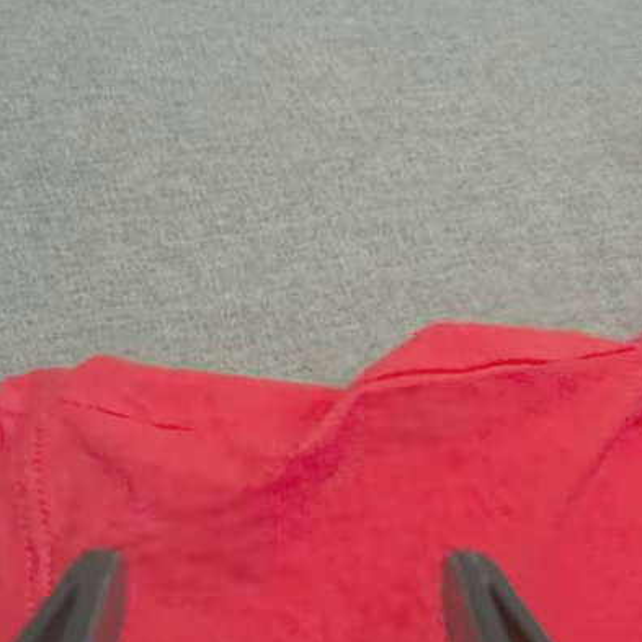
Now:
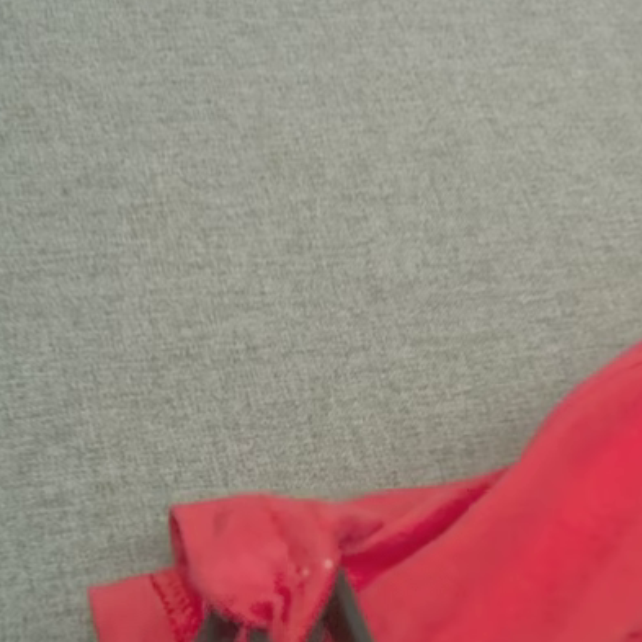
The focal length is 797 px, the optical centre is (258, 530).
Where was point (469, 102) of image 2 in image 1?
[410, 318]
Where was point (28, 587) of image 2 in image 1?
out of view
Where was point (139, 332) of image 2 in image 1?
out of view
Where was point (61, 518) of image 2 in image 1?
out of view
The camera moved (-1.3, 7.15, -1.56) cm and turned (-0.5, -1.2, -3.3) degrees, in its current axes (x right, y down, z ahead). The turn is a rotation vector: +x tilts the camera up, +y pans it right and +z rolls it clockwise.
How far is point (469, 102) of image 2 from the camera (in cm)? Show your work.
Same point in image 1: (410, 318)
Lens distortion: small
With the camera's turn undone = (410, 318) rotated by (0.5, 1.2, 3.3) degrees = (440, 319)
Parallax in y = 319 - 102 = 217 px
Pixels from centre = 319 - 530 = -211 px
Depth = (focal length * move down - pixels from centre * move ahead) / parallax = (797 * 7.15 - (-211) * (-1.56)) / 217 = (5698.55 - 329.16) / 217 = 5369.39 / 217 = 24.7 cm
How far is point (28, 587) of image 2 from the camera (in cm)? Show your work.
Same point in image 1: out of view, so can't triangulate
Depth by eye: about 17.0 cm
